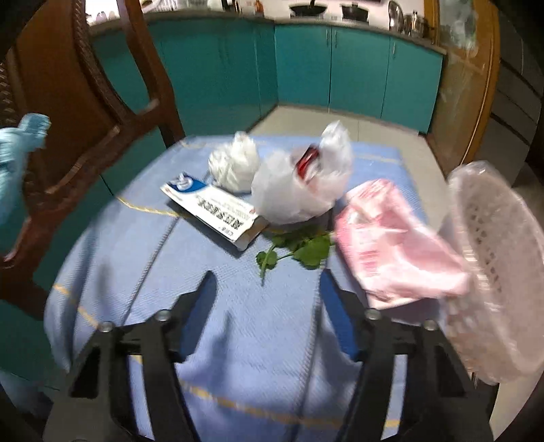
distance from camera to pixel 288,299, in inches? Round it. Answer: 6
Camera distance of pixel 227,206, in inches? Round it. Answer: 8
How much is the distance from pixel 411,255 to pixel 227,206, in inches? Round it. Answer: 7
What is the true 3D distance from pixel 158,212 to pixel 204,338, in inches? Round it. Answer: 7
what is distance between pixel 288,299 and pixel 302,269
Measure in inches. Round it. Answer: 1
